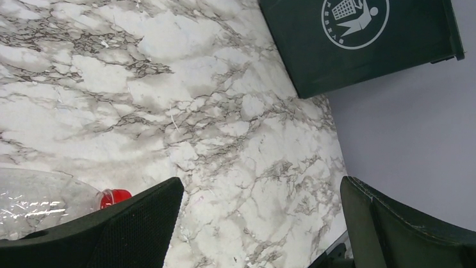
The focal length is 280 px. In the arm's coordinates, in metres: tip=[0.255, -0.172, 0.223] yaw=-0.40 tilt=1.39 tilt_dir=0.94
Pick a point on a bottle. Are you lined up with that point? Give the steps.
Bottle: pixel (46, 199)
Spot straight below the gripper: (93, 220)
Offset right in the picture ≈ -0.042 m
Offset up in the picture ≈ 0.015 m
Picture right, in the arm's axes = (cos(yaw), sin(yaw)) = (cos(-0.40), sin(-0.40)) = (0.921, -0.389)
Picture up, in the arm's axes = (-sin(yaw), cos(yaw)) = (0.389, 0.921)
Move = offset right * picture right + offset up * picture up = -0.042 * (0.921, -0.389) + 0.015 * (0.389, 0.921) = (-0.033, 0.030) m
Goal = tip + move = (0.255, -0.172) + (-0.033, 0.030) = (0.222, -0.142) m
Distance to move = sqrt((-0.033)^2 + 0.030^2) = 0.045 m
Lined up (within 0.02 m)? 0.045 >= 0.02, so no
